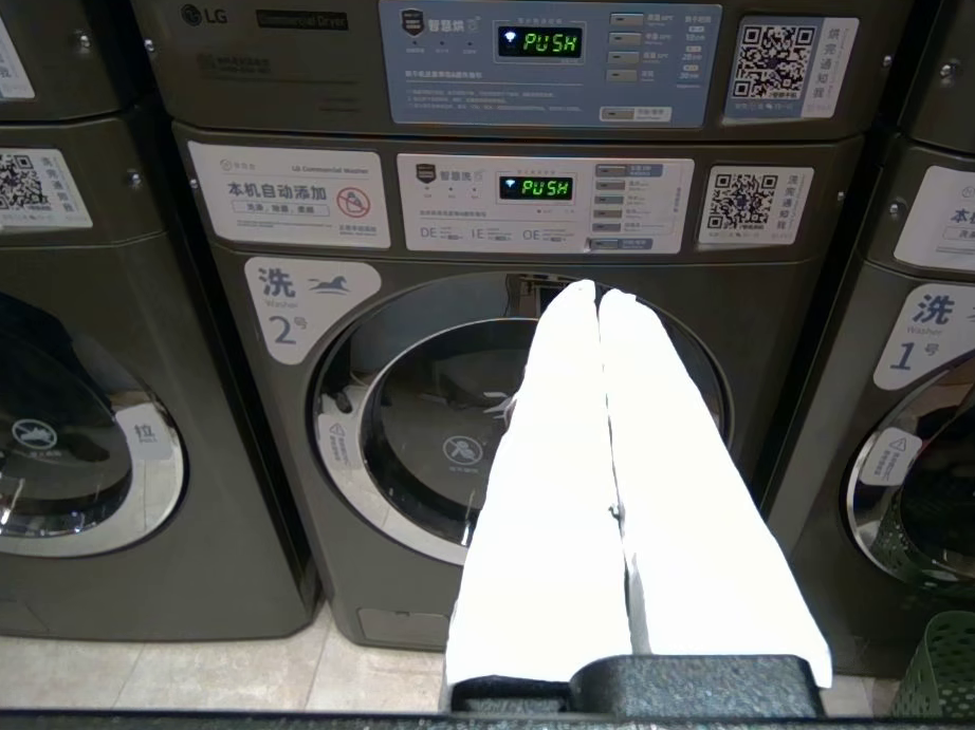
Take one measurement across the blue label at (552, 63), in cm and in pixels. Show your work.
Physical size ≈ 28.0 cm
Endpoints: (386, 60), (712, 67)
Size in the image = √((712 − 386)² + (67 − 60)²) = 326 px
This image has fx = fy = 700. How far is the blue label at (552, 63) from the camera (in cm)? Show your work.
Depth = focal length × physical size / size in the image = 700 × 28.0 / 326 = 60.1 cm
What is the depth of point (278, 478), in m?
1.102
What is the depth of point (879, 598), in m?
1.070
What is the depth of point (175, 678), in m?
1.234
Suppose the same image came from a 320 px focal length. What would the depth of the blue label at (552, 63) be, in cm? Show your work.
Depth = focal length × physical size / size in the image = 320 × 28.0 / 326 = 27.5 cm
